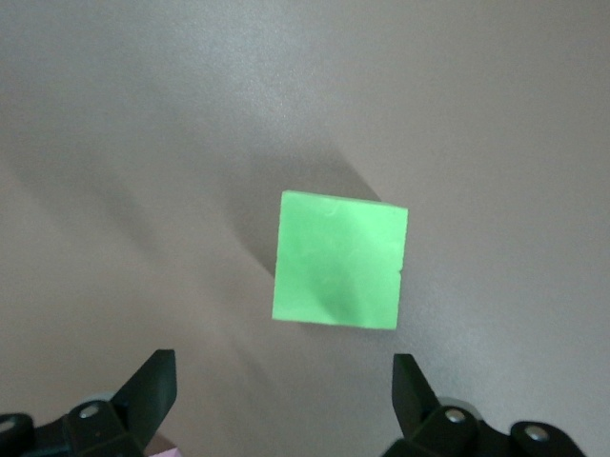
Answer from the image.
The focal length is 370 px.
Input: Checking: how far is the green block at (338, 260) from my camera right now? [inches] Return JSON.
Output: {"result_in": 6.8}
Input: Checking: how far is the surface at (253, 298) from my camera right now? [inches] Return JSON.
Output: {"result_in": 9.3}
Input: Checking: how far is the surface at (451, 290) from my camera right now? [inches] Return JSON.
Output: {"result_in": 9.4}
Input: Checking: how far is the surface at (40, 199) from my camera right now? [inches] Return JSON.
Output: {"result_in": 8.9}
